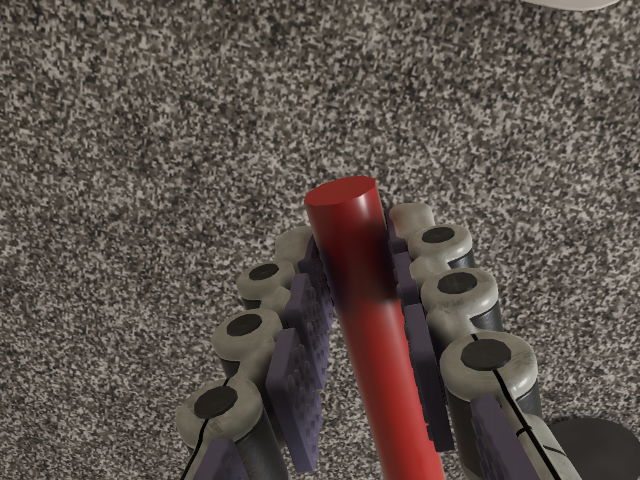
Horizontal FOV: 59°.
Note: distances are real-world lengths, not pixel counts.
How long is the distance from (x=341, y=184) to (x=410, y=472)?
93mm

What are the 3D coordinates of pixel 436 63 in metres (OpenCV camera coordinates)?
(0.070, -0.106, 0.338)

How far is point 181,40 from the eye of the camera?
1.121ft

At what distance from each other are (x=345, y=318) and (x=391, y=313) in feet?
0.04

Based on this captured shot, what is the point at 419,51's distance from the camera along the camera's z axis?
336 millimetres

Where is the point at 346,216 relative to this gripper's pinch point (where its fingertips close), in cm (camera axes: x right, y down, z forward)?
(-0.4, -1.7, -0.8)

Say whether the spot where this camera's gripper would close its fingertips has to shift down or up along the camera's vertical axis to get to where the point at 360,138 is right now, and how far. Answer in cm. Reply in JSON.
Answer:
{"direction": "up", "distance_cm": 7.6}

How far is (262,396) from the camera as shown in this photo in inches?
4.24

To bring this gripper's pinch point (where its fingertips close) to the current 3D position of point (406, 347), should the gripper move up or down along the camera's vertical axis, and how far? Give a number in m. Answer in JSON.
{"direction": "down", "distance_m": 0.020}

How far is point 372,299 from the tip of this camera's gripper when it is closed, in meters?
0.006

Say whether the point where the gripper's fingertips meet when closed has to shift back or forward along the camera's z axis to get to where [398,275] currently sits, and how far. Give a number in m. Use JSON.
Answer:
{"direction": "back", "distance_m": 0.026}

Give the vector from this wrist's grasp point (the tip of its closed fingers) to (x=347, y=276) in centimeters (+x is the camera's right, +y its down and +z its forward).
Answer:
(-0.3, -0.1, -0.1)

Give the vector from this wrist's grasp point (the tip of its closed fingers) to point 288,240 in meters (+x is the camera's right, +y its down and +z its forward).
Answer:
(-0.019, -0.011, 0.006)

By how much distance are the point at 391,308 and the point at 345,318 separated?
1.3 cm

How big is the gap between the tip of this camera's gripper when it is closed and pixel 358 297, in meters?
0.005

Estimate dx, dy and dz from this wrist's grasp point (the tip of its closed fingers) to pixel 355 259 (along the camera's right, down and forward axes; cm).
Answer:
(-0.1, -0.6, -0.4)

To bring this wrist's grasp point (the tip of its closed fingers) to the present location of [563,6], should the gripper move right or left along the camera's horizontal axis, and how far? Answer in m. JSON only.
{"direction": "right", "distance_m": 0.099}

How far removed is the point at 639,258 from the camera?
382 mm

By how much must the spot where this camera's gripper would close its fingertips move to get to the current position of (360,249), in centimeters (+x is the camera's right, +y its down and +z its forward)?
(0.0, -0.8, -0.4)

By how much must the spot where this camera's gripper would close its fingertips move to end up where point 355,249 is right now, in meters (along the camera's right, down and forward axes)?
(-0.001, -0.008, -0.004)
